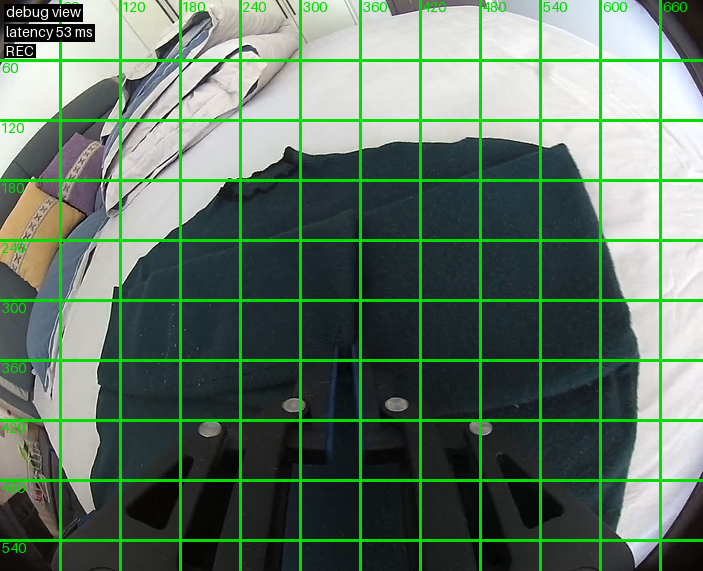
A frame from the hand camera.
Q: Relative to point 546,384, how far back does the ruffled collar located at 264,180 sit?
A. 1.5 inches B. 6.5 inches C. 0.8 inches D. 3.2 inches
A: B
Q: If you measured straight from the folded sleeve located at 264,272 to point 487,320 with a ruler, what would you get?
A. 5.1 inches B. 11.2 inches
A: A
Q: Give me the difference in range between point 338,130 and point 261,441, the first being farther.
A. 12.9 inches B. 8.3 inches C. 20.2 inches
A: B
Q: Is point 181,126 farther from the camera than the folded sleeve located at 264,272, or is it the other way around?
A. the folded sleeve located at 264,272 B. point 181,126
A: B
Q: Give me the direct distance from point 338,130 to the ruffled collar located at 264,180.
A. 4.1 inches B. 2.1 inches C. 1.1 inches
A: A
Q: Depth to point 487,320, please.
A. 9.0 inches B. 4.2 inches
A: B
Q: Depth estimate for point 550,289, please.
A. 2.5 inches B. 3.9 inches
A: B
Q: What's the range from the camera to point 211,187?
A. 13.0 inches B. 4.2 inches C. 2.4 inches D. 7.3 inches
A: A
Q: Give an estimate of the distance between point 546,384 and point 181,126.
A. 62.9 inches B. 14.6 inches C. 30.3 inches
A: C
